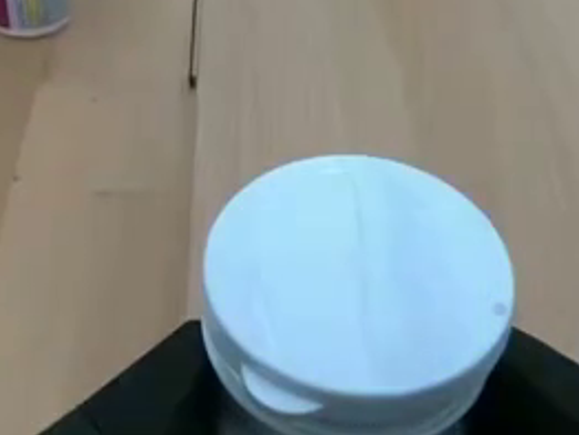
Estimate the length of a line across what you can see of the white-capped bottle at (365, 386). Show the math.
Actual span ≈ 3.0 cm
Opposite edges: (224, 386), (480, 386)
Apparent span = 480 − 224 = 256 px
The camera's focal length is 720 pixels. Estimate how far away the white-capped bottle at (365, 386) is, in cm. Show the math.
Depth = focal length × actual span ÷ apparent span = 720 × 3.0 ÷ 256 = 8.4 cm
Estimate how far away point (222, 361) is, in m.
0.087
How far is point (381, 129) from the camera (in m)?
0.254
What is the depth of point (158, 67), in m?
0.501
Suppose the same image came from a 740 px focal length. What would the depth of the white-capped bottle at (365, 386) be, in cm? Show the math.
Depth = focal length × actual span ÷ apparent span = 740 × 3.0 ÷ 256 = 8.7 cm
